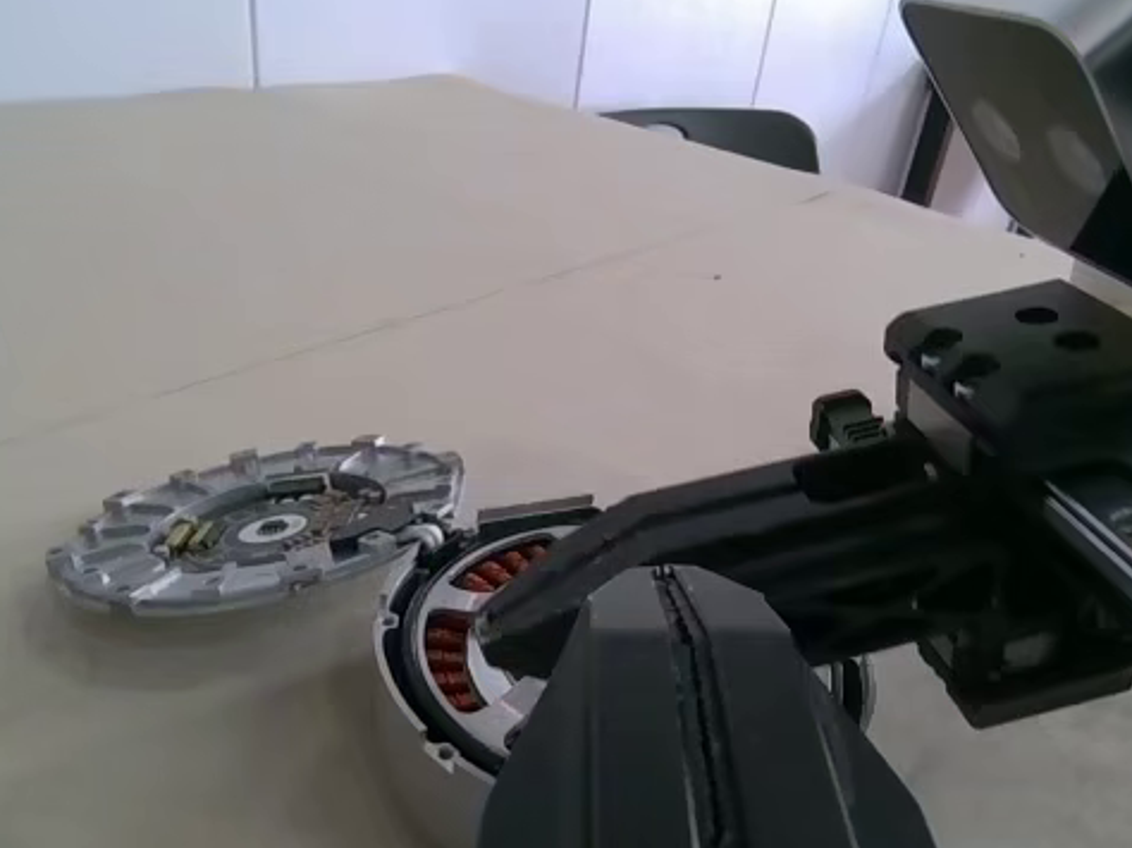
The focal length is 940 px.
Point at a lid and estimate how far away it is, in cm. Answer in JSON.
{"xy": [259, 526], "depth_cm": 20.8}
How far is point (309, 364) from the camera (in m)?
0.30
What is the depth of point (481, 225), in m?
0.46
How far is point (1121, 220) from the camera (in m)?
0.10
